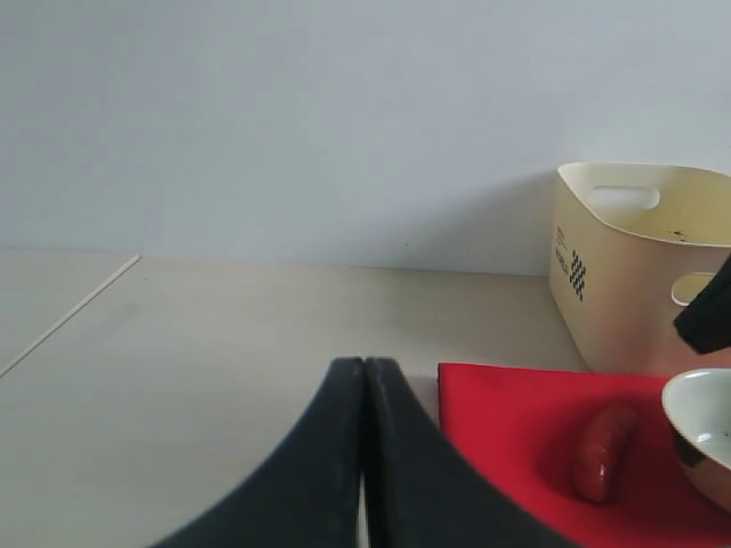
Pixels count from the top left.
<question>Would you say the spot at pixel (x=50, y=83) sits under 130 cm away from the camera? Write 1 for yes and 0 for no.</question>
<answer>1</answer>
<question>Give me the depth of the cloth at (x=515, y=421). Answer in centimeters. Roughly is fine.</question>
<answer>40 cm or so.</answer>
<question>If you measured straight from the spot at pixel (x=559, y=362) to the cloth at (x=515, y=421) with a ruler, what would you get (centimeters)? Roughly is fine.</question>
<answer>Looks like 12 cm.</answer>
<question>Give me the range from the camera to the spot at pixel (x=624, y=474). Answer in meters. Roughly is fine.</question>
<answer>0.36 m, roughly.</answer>
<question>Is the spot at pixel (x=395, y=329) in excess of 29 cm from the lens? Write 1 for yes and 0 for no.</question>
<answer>1</answer>
